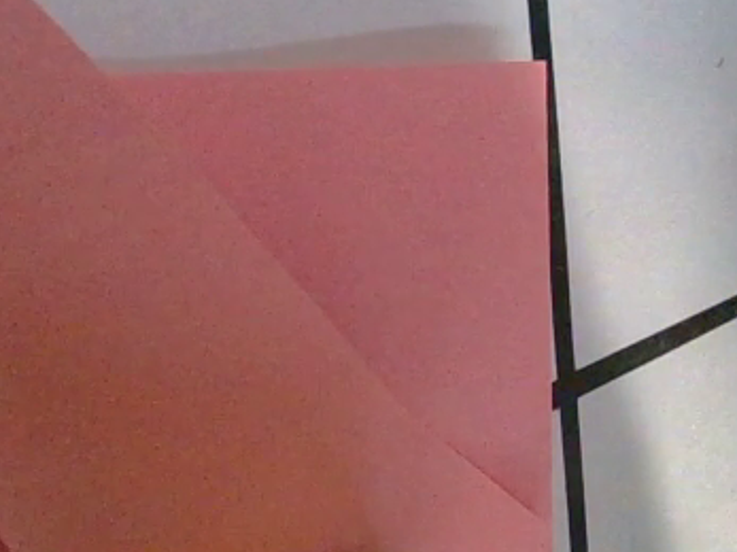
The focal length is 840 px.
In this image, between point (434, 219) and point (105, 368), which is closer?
point (105, 368)

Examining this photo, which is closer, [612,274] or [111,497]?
[111,497]

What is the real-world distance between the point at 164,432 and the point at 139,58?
33mm

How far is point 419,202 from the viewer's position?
9.4 centimetres

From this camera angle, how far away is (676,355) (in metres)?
0.133

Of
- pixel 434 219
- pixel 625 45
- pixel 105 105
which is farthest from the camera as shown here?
pixel 625 45

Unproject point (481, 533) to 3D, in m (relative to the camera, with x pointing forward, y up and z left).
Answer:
(0.102, -0.031, -0.014)

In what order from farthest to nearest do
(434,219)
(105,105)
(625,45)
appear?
1. (625,45)
2. (434,219)
3. (105,105)

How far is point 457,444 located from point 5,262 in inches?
2.23

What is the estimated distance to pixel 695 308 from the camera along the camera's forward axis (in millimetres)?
135

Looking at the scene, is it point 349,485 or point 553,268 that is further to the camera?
point 553,268

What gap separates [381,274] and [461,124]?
0.83 inches

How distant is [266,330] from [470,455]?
0.035 m

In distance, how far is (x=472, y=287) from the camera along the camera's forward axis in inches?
3.95

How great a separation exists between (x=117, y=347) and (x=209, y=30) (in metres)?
0.030

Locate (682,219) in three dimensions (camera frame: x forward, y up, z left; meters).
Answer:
(0.131, 0.009, -0.049)

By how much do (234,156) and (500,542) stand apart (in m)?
0.059

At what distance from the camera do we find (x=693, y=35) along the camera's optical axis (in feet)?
0.422

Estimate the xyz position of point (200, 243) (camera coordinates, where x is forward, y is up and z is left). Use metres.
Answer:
(0.074, 0.003, 0.015)

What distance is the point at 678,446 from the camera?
136 millimetres

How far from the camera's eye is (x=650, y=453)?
0.130 m

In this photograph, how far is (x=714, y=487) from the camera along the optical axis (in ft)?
0.474

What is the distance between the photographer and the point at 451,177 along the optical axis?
9.7 cm
